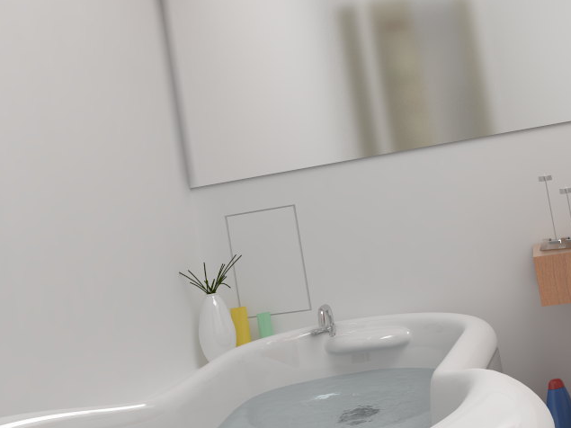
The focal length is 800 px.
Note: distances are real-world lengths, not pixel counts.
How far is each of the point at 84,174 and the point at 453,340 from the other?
1.05 meters

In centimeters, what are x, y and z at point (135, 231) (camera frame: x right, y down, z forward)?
(-42, 5, 222)

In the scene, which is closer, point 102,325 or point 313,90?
point 102,325

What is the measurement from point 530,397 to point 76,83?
144cm

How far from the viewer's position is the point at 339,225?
8.12 feet

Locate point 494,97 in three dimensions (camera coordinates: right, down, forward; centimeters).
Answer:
(61, -34, 231)

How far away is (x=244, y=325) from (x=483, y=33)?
1156 mm

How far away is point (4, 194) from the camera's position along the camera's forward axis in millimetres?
1701

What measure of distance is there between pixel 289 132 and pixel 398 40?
1.44 feet

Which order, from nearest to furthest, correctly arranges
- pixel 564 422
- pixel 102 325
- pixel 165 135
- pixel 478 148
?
pixel 102 325, pixel 564 422, pixel 478 148, pixel 165 135

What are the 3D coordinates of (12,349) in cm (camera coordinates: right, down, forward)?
(-56, 27, 166)

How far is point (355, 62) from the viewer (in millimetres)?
2426

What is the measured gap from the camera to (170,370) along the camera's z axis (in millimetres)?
2303

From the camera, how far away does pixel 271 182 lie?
2535 millimetres

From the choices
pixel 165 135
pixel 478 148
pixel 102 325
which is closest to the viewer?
pixel 102 325

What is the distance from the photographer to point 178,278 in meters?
2.44

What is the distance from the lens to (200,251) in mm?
2616

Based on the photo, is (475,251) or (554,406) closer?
(554,406)

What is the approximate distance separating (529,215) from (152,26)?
130 centimetres

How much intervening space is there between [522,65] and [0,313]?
155 centimetres

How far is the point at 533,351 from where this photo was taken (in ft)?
7.62

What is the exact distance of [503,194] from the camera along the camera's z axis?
2324 mm

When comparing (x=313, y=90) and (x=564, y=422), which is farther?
(x=313, y=90)
